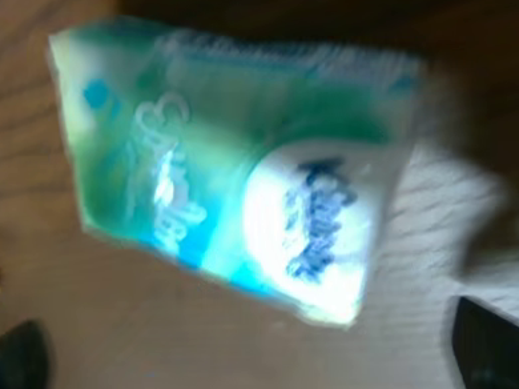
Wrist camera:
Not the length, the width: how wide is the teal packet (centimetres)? 4.8 centimeters
